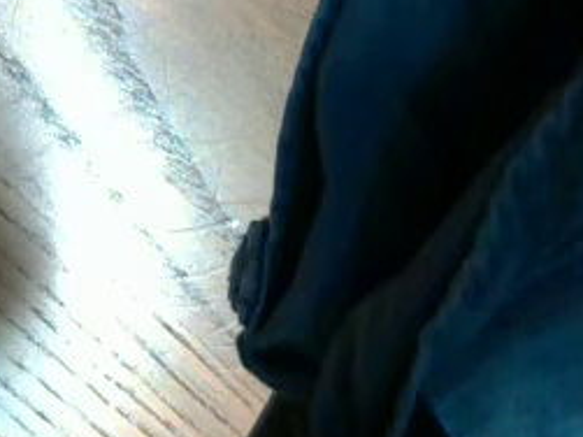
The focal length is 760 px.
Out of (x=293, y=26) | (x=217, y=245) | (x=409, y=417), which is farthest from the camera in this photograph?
(x=217, y=245)

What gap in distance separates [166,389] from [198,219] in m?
0.044

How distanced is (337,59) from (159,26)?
3.4 cm

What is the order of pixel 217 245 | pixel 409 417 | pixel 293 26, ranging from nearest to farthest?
pixel 409 417
pixel 293 26
pixel 217 245

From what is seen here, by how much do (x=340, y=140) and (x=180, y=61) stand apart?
0.034 meters

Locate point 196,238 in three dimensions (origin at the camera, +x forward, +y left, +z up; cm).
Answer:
(15.9, 1.9, -0.4)

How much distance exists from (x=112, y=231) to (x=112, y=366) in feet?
0.110

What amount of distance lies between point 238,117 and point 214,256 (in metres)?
0.031

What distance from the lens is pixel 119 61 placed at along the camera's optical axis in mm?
143

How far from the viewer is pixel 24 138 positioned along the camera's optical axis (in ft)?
0.495

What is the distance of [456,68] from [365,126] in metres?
0.020

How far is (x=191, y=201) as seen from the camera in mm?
155

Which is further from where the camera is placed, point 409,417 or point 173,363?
point 173,363

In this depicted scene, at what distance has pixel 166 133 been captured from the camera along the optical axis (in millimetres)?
149

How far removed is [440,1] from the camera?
0.432ft

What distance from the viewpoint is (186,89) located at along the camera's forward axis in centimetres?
14.5

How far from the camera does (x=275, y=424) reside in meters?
0.080

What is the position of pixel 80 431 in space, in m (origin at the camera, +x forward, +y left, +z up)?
(0.183, 0.048, -0.048)

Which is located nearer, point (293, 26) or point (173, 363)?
point (293, 26)

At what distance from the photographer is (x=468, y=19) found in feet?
0.438

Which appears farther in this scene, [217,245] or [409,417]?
[217,245]

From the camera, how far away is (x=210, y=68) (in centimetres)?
14.3

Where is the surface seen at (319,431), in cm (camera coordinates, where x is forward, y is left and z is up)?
(8.1, -0.3, -2.2)
